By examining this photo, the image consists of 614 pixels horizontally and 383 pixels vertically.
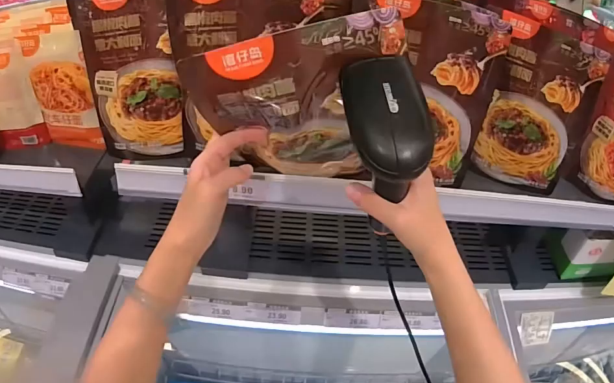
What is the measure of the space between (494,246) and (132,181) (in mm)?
712

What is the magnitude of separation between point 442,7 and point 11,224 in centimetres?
90.2

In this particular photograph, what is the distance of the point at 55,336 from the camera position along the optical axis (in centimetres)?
62.8

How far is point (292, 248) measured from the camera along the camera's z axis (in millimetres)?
732

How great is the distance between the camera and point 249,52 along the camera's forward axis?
0.930 feet

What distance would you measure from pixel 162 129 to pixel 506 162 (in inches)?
19.28

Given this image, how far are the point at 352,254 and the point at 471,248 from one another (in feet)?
0.866

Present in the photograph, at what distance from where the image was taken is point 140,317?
297 millimetres

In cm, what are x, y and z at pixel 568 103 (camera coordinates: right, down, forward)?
(35.5, -11.7, 44.4)

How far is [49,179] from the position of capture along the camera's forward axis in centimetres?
47.9

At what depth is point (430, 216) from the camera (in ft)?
1.086

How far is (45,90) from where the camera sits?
0.484m

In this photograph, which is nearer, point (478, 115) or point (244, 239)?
point (478, 115)

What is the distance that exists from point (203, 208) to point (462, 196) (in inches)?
13.28

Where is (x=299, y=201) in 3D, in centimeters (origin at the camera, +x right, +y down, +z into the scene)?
(-1.0, 1.2, 49.2)

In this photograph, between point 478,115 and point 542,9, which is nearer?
point 478,115

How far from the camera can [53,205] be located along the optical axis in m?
0.745

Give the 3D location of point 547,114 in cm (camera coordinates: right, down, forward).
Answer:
(33.6, -10.5, 47.4)

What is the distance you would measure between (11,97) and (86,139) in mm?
147

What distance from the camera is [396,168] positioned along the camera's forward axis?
0.278m
